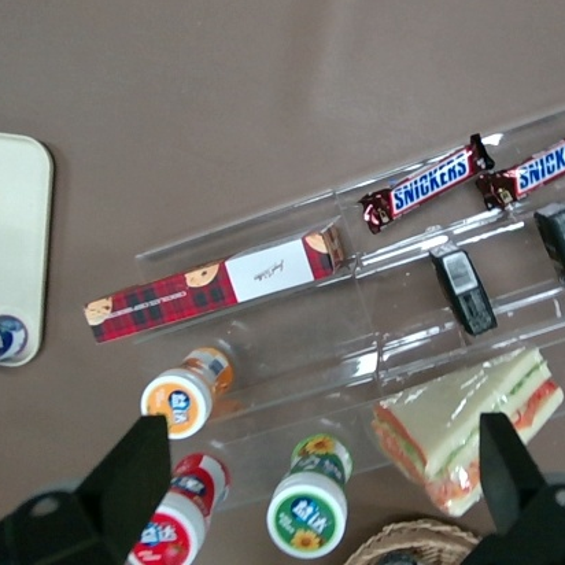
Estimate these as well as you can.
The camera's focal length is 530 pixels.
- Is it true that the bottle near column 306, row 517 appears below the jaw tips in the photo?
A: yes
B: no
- A
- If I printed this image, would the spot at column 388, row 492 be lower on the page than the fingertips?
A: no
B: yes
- B
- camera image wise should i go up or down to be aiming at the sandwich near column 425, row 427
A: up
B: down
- B
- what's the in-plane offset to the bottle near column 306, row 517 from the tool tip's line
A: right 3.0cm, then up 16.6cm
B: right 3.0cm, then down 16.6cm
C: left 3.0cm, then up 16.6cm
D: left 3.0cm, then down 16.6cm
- D
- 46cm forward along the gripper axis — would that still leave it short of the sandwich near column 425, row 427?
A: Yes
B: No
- B
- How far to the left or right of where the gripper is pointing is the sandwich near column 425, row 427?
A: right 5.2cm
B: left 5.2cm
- A
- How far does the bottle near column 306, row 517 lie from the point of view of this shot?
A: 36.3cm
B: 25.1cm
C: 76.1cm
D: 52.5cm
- A
